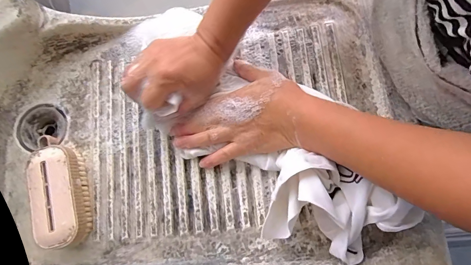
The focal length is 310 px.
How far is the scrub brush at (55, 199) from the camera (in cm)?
37.7
